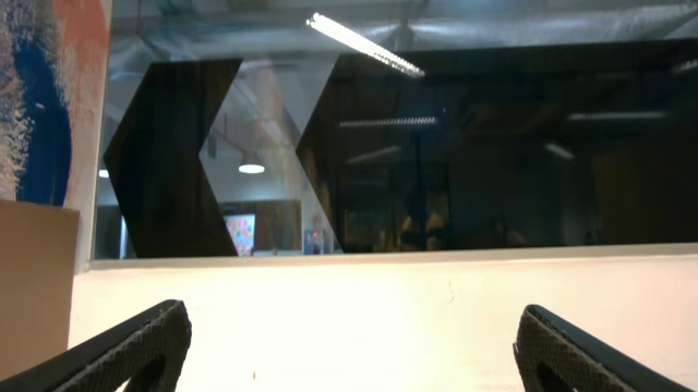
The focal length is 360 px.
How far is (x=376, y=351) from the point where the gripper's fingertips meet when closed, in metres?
0.603

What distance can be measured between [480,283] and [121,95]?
0.833 metres

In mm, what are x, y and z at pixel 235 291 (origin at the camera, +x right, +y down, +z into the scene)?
(-222, 180, 673)

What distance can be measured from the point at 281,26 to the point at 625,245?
0.831 metres

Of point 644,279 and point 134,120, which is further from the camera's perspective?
point 134,120

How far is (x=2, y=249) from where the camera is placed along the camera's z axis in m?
0.550

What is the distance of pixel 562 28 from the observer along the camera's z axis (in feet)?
2.453

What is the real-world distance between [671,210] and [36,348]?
1193 millimetres

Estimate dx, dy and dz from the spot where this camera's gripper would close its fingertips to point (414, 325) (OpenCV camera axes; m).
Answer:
(0.117, 0.202, 0.552)

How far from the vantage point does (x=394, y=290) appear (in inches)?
25.93

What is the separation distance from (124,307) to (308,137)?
19.16 inches

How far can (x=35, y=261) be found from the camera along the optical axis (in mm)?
603

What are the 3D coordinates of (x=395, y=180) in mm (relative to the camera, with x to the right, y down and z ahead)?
(88, -33, 713)

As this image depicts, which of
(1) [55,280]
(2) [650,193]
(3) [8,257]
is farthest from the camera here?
(2) [650,193]

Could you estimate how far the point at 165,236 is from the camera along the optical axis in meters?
0.712

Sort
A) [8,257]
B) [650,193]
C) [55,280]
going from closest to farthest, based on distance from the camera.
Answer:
1. [8,257]
2. [55,280]
3. [650,193]

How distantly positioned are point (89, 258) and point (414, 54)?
78.5 centimetres

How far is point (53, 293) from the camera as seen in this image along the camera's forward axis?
0.636 m

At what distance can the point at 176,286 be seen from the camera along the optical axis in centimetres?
67.9

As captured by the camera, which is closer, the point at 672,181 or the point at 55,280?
the point at 55,280

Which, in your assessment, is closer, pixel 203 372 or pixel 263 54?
pixel 203 372

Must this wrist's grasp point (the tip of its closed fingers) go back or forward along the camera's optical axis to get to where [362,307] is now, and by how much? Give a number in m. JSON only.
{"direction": "forward", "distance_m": 0.561}

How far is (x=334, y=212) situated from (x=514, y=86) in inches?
17.92

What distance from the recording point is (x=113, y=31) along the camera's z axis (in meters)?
0.784

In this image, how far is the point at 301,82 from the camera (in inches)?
29.45

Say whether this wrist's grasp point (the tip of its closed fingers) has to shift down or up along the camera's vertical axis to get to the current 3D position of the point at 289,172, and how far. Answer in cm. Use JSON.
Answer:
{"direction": "up", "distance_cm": 8.3}

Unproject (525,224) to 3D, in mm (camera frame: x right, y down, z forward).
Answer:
(340, 55, 691)
